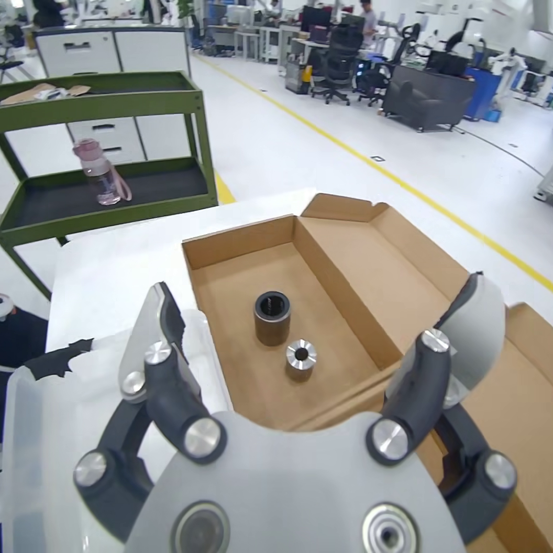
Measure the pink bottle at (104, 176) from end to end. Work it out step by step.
Actual size ≈ 21.7 cm
Edges: (86, 139), (117, 202)
Apparent size = sqrt((117 - 86)^2 + (202 - 139)^2) = 70 px
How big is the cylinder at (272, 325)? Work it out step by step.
Actual size ≈ 8.1 cm
Edges: (272, 291), (272, 346)
Apparent size = 346 - 291 = 55 px
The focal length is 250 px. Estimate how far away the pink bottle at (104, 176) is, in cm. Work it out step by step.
Distance from the camera = focal length * actual size / apparent size = 250 * 21.7 / 70 = 77.5 cm
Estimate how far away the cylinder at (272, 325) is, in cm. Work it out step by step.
Distance from the camera = focal length * actual size / apparent size = 250 * 8.1 / 55 = 36.8 cm
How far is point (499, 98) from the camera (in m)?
4.234
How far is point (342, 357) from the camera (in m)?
0.366
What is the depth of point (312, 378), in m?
0.344
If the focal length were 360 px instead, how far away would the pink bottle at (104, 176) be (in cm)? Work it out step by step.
Distance from the camera = focal length * actual size / apparent size = 360 * 21.7 / 70 = 111.6 cm
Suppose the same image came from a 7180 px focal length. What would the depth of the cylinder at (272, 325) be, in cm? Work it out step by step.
Distance from the camera = focal length * actual size / apparent size = 7180 * 8.1 / 55 = 1057.4 cm
